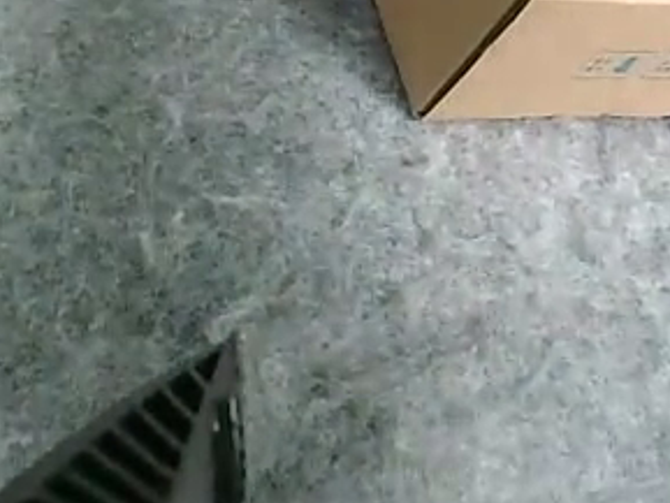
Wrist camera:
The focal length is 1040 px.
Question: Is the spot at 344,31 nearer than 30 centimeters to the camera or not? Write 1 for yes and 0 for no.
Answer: 1

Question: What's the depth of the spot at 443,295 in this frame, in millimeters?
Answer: 236 millimeters from the camera.

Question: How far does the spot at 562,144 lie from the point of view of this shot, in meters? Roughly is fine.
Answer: I'd say 0.27 meters.

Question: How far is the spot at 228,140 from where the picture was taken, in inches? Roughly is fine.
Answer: The camera is 9 inches from the spot at 228,140.

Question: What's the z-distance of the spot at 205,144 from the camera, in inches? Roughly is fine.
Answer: Estimated at 9 inches.

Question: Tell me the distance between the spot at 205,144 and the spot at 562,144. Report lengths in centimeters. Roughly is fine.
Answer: 10 centimeters or so.

